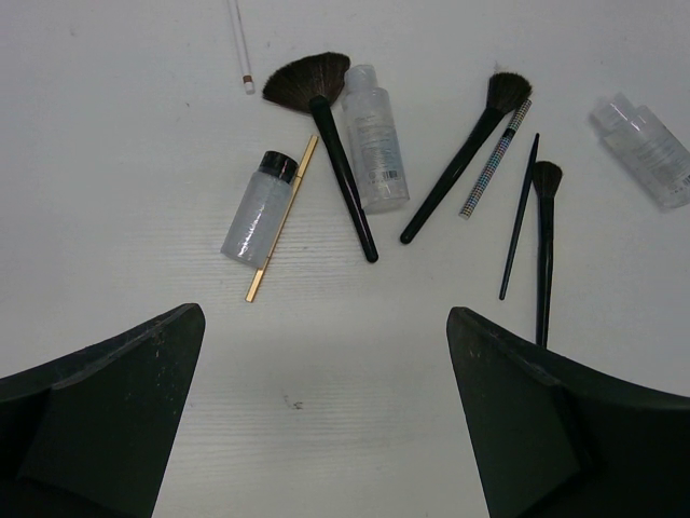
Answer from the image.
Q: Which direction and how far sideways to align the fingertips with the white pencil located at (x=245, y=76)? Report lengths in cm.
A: 7.9 cm to the left
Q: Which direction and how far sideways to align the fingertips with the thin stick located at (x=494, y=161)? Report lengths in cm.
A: 14.3 cm to the right
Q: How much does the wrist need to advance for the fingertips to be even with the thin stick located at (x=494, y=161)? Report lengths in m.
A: 0.234 m
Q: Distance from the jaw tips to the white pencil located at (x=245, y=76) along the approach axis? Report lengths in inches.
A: 10.8 in
